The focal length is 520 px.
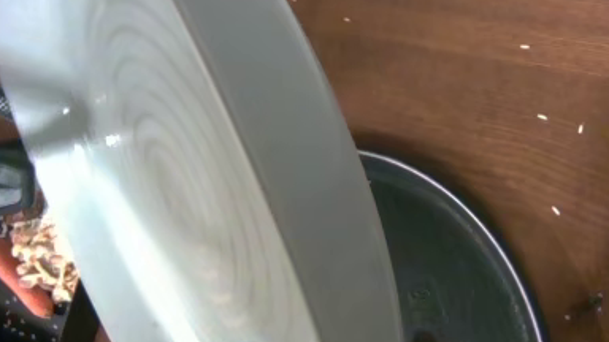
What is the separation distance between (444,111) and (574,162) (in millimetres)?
105

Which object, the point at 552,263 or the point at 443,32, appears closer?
the point at 552,263

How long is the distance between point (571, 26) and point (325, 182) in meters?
0.369

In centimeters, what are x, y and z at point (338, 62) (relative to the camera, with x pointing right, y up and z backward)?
(3.2, 9.7, -46.0)

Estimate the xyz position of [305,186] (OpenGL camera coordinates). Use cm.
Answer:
(0.0, -0.2, -6.6)

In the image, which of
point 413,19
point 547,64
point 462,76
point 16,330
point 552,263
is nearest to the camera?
point 552,263

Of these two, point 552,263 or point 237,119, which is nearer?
point 237,119

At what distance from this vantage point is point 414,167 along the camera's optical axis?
0.397 m

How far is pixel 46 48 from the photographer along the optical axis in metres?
0.172

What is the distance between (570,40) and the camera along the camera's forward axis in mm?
360

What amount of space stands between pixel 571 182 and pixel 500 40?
0.127 m

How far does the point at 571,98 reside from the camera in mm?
349

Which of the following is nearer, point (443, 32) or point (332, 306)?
point (332, 306)

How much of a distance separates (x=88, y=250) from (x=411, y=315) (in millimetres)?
239

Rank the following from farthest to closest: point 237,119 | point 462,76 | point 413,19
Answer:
point 413,19 > point 462,76 > point 237,119

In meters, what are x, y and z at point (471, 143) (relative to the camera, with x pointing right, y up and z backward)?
(0.127, 0.021, -0.378)

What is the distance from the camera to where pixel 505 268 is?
332 millimetres

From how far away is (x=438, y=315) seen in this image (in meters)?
0.354

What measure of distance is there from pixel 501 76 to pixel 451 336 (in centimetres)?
19.7

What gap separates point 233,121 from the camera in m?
0.062

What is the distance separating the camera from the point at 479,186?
36.7 cm

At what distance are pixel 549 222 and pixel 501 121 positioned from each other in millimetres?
83

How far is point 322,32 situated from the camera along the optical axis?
0.477m
